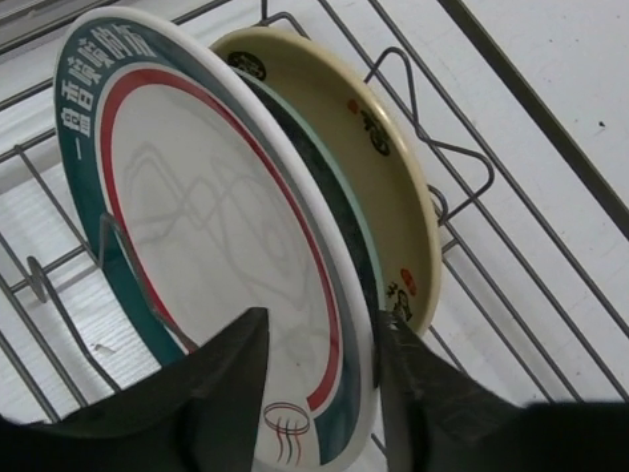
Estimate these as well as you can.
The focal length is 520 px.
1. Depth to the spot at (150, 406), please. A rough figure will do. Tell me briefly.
The depth of the spot at (150, 406) is 78 millimeters.
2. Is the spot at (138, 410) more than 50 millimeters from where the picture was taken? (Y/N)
Y.
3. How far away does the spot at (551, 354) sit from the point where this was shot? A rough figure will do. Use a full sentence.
The distance from the camera to the spot at (551, 354) is 310 millimeters.
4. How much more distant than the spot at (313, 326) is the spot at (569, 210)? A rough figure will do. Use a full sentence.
Subtracting the depth of the spot at (313, 326) from that of the spot at (569, 210) gives 172 millimeters.
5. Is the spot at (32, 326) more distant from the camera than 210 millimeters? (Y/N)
Y.
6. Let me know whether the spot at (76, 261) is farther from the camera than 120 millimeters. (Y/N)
Y.
